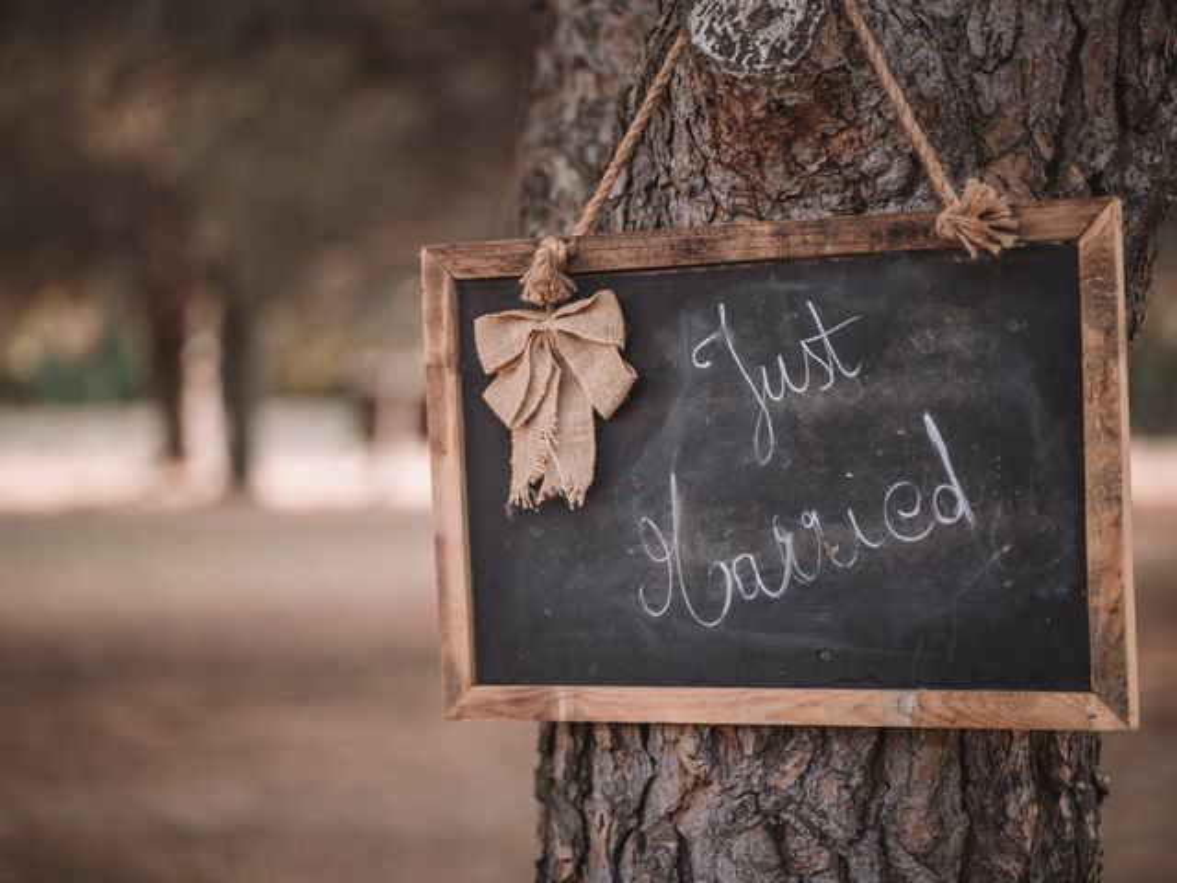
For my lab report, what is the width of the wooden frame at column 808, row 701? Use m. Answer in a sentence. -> The wooden frame at column 808, row 701 is approximately 0.384 m in width.
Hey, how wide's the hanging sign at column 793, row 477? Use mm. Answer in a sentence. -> The breadth of the hanging sign at column 793, row 477 is about 387 mm.
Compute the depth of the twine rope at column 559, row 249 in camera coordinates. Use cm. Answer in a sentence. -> From where the picture was taken, the twine rope at column 559, row 249 is about 111.7 cm away.
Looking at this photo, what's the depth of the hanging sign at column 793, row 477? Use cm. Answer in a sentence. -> Seen from the camera, the hanging sign at column 793, row 477 lies at a depth of 111.5 cm.
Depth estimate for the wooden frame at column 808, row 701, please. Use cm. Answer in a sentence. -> The wooden frame at column 808, row 701 lies at roughly 110.2 cm from the camera.
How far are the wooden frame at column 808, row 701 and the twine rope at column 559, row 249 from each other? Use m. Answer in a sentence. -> As the crow flies, the wooden frame at column 808, row 701 to the twine rope at column 559, row 249 is 0.290 m.
